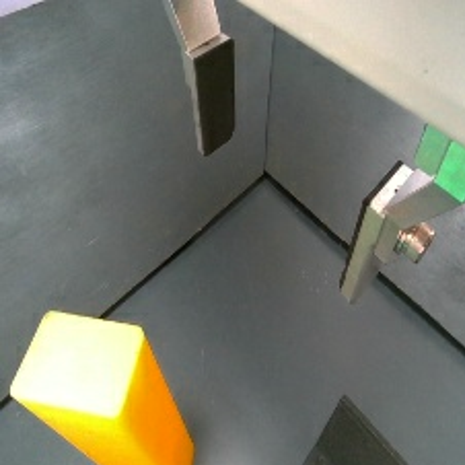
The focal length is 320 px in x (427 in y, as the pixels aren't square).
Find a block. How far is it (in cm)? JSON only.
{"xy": [99, 385], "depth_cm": 13.5}
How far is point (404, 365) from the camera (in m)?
0.299
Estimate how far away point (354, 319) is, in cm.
32.1
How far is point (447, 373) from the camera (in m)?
0.295
